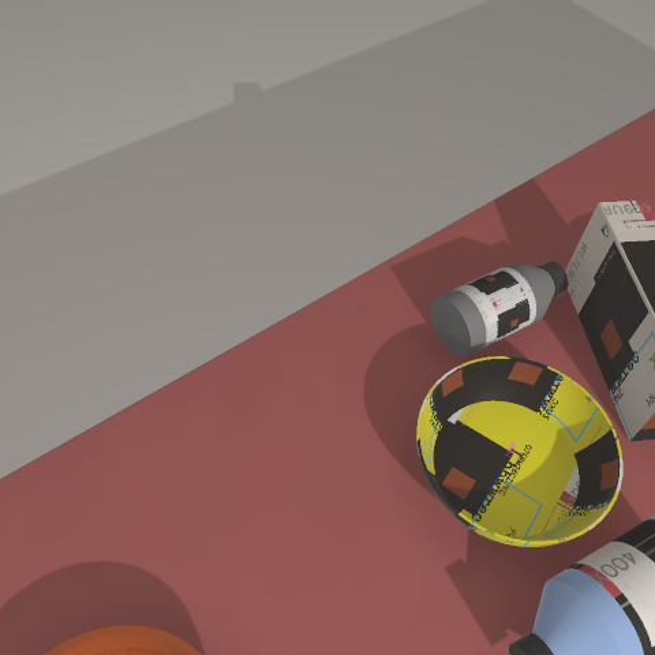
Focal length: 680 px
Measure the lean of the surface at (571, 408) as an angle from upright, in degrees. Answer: 24°
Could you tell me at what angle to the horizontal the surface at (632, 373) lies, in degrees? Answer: 90°
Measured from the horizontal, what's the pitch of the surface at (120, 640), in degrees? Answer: 77°
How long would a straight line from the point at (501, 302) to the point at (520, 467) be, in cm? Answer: 12.4 centimetres
